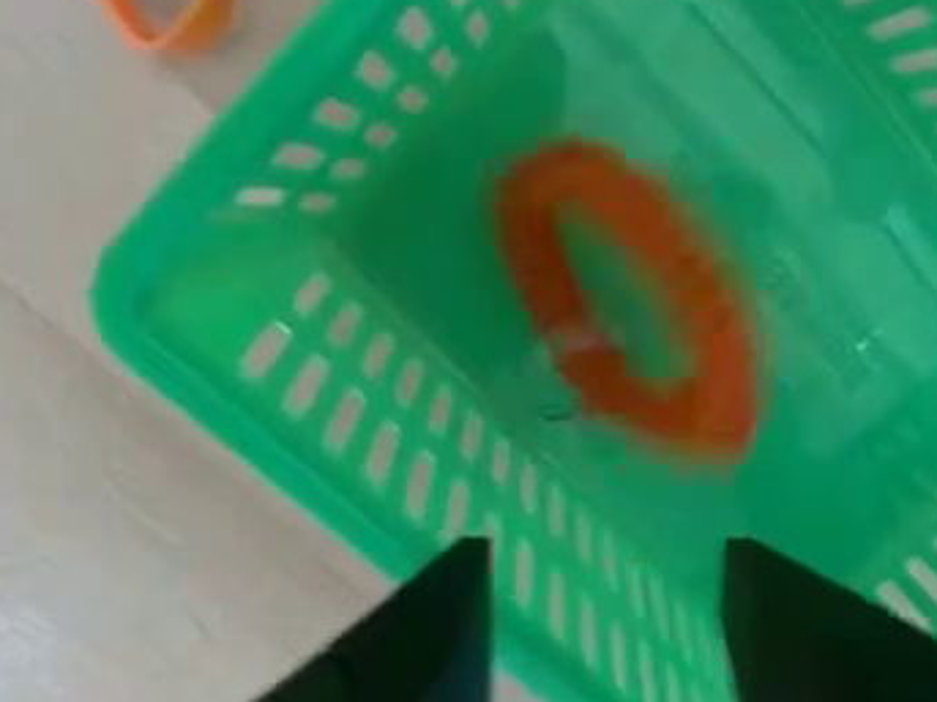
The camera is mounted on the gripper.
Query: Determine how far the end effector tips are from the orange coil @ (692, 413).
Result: That's about 6.5 cm.
